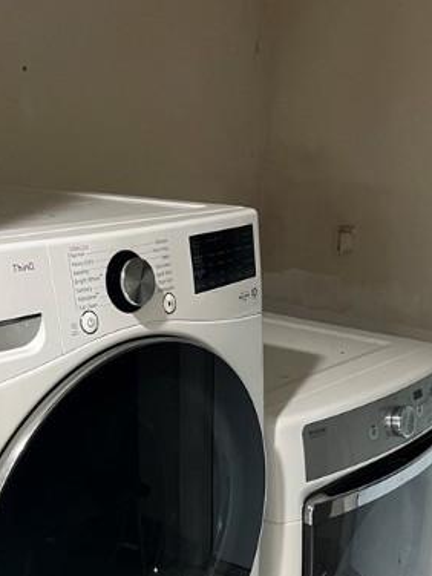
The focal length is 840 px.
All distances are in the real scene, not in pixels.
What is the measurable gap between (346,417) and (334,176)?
3.49 feet

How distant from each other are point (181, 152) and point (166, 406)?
121cm

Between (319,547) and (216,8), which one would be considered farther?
(216,8)

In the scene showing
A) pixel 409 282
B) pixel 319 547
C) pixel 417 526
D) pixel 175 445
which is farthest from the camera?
pixel 409 282

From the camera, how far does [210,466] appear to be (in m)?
1.20

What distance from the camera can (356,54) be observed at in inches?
88.7

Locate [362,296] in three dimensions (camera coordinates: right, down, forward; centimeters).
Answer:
(40, 3, 230)

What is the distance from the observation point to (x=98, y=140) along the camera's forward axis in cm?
199

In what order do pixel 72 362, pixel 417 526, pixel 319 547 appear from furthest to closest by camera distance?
pixel 417 526 → pixel 319 547 → pixel 72 362

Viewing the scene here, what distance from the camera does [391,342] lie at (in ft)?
5.78

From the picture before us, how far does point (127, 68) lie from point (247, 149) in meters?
0.50

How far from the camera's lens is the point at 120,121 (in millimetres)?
2038

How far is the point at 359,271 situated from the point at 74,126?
855 mm

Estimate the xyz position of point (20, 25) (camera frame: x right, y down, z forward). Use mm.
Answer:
(-396, -527, 1786)

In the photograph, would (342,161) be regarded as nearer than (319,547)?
No

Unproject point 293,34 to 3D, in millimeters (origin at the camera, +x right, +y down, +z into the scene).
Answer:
(208, -675, 2372)

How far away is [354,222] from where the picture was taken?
230 centimetres

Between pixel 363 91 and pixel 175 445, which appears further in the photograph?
pixel 363 91

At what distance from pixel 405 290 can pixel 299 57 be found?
70 cm

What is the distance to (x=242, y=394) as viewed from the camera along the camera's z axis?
3.92ft

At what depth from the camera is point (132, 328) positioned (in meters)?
1.01

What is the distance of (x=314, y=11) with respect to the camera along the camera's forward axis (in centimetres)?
232

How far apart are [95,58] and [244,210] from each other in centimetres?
90
